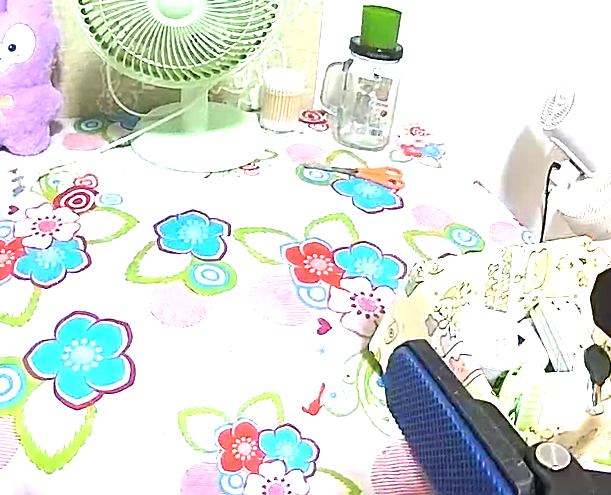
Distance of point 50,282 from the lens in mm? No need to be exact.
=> 428 mm
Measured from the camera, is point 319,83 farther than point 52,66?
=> yes
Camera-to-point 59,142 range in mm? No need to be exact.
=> 623 mm
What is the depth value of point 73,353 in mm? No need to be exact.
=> 373 mm
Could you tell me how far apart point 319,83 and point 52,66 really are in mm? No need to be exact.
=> 400 mm
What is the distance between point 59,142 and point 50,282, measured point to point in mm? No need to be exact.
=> 275 mm
